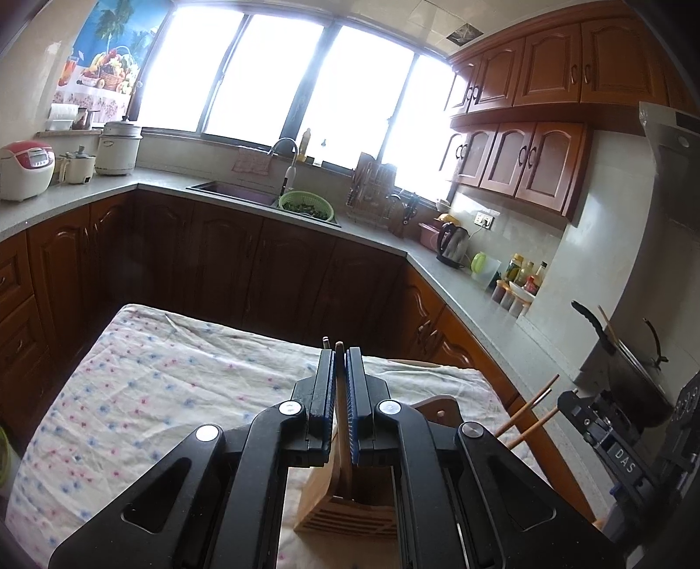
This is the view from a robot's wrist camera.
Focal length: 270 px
Prompt: Can you tell how far point (348, 138) is from the camera? Tell me briefly.
Response: Measured from the camera, point (348, 138) is 1709 mm away.

Prompt: Tell me the distance from the viewpoint to the wooden holder at (351, 504). Tell me briefly.
Response: Relative to the camera, the wooden holder at (351, 504) sits at a depth of 147 mm.

Prompt: What depth would a depth sensor at the camera report for point (384, 328)? Tell me briefly.
Response: Seen from the camera, point (384, 328) lies at a depth of 1338 mm.

Prompt: Checking: how far is point (295, 372) from my camera right now? Tell me briefly.
Response: Along the camera's viewing axis, point (295, 372) is 409 mm out.

